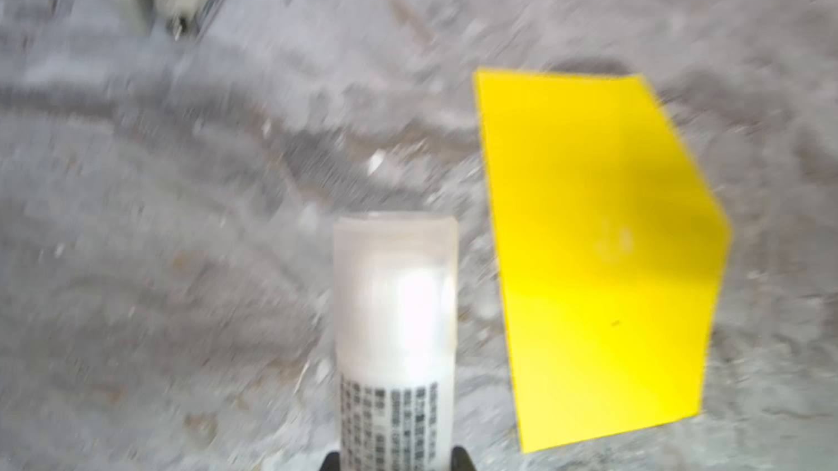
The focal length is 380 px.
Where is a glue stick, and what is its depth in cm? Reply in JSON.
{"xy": [394, 317], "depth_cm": 6.7}
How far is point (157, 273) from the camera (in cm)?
18.3
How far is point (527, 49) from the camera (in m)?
0.259
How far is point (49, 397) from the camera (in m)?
0.165
